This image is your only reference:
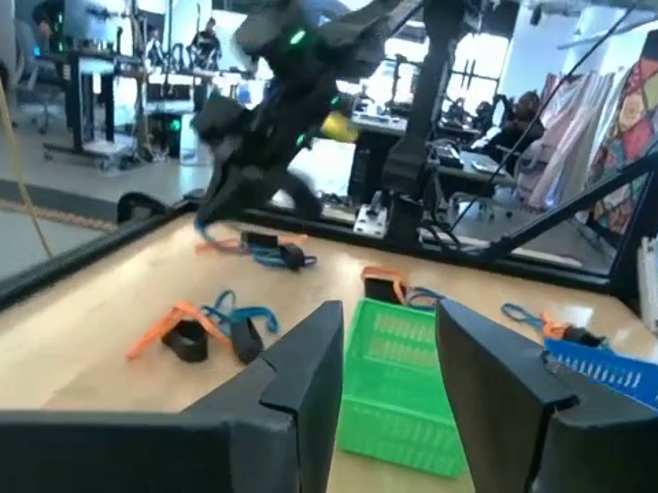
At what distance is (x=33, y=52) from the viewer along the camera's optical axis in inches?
168.15

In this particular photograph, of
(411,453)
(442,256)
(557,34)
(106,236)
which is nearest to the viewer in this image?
(411,453)

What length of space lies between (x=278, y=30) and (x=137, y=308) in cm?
30.1

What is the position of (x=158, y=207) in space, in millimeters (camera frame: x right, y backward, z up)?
(-261, -694, 60)

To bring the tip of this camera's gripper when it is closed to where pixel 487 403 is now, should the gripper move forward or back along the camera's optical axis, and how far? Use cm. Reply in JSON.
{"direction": "back", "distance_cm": 3.3}

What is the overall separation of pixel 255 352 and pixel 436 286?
319 mm

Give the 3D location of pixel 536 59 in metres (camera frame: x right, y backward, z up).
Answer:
(1.759, -3.674, 1.584)

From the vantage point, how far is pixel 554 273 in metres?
0.712

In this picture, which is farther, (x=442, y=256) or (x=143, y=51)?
(x=143, y=51)

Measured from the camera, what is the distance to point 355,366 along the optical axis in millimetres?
400

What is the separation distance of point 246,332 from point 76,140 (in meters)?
4.267

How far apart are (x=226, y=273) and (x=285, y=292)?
0.083 metres

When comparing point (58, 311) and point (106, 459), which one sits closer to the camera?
point (106, 459)

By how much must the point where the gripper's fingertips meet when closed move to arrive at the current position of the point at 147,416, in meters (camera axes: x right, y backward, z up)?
(-0.030, 0.073, 0.006)

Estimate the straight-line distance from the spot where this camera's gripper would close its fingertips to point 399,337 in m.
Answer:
0.324

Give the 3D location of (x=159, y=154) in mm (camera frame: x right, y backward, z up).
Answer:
(-1639, -4400, 898)

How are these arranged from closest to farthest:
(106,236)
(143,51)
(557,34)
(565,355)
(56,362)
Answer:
(56,362) < (565,355) < (106,236) < (557,34) < (143,51)

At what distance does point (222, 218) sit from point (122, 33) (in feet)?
13.986

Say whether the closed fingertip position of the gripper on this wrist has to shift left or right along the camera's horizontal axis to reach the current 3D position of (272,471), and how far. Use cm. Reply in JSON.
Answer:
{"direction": "left", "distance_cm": 2.2}

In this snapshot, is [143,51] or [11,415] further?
[143,51]

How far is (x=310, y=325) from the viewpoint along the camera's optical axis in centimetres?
9.0

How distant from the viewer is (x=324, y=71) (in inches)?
17.81

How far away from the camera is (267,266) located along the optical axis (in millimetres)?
603

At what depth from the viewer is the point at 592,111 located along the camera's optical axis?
3.481 meters

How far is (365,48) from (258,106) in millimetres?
137

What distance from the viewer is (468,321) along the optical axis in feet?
0.296

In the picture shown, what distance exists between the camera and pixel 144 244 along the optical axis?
0.610m
